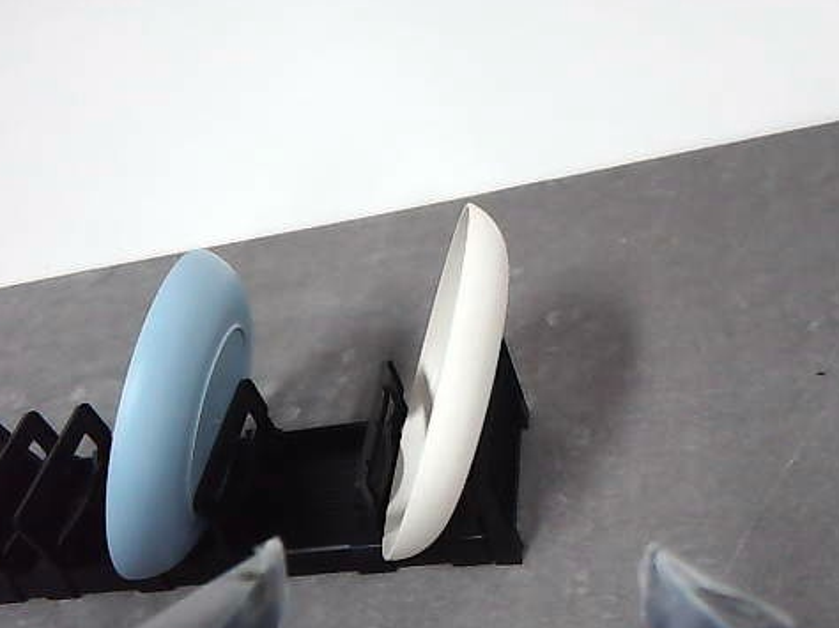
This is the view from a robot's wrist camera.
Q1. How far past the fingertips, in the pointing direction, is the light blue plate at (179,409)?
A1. 26.3 centimeters.

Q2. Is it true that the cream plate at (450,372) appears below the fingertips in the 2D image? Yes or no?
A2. No.

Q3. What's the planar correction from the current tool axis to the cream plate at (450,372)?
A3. Left by 0.7 centimeters and down by 3.7 centimeters.

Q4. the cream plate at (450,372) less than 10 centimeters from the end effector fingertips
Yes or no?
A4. No.

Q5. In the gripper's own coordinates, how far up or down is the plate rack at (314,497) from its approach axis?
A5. Down by 17.5 centimeters.

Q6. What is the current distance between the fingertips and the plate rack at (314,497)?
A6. 42.0 centimeters.

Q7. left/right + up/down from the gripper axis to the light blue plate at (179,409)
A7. Left by 14.5 centimeters and down by 7.1 centimeters.

